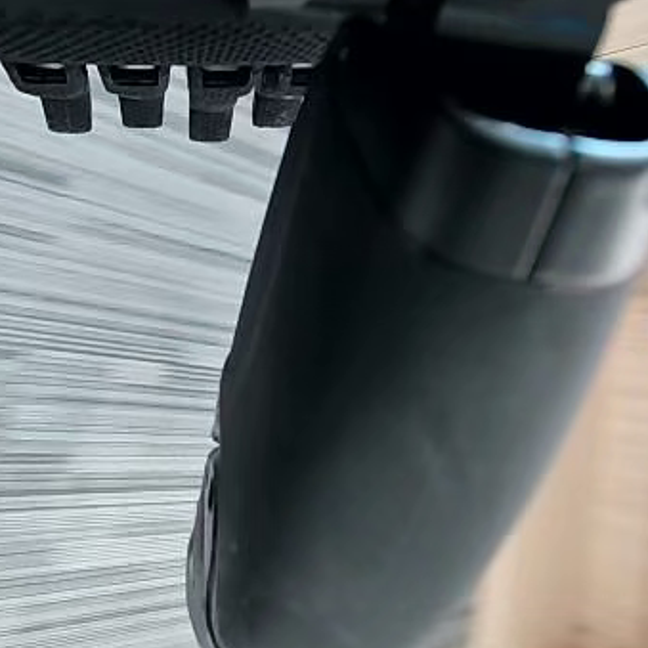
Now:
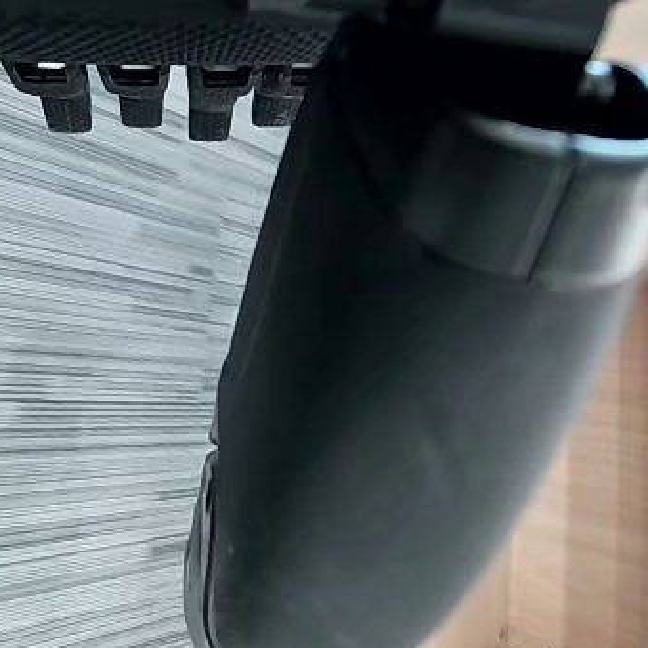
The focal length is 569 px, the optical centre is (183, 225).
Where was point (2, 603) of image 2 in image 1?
[137, 537]
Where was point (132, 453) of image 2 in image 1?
hidden
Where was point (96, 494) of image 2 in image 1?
hidden
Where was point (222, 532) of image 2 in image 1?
on the gripper
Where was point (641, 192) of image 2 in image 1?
on the gripper
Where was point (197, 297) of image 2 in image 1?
hidden
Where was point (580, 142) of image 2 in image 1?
on the gripper
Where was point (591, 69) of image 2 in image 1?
on the gripper
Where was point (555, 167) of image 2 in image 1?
on the gripper
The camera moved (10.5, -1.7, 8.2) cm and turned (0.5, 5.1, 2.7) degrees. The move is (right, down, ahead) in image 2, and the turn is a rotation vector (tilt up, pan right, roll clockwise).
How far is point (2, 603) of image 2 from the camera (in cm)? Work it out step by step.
Match in image 1: (137, 537)
Lens distortion: small
Corrected for the turn = (137, 537) rotated by (-0.5, -5.1, -2.7) degrees = (100, 550)
Disparity in x = 100 − 2 = 98 px
Pixels from centre = 100 − 183 = -83 px
Depth = (focal length × move right − pixels from centre × move ahead) / disparity = (569 × 10.5 − (-83) × 8.2) / 98 = (5974.5 − (-680.6)) / 98 = 6655.1 / 98 = 67.9 cm
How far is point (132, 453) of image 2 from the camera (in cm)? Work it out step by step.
Match in image 1: hidden, so can't triangulate
Estimated depth ≈ 80.7 cm
